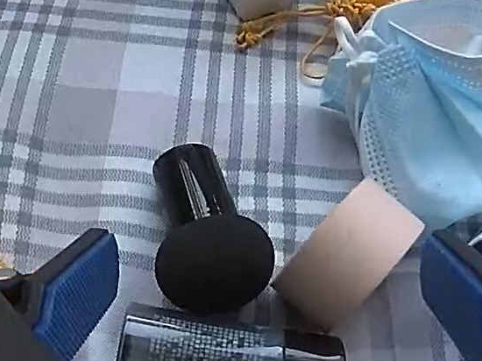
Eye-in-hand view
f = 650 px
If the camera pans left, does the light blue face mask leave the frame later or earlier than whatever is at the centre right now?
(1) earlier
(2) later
(1) earlier
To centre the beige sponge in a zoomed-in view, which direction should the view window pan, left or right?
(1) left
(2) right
(2) right
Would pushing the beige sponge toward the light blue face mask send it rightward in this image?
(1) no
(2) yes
(2) yes
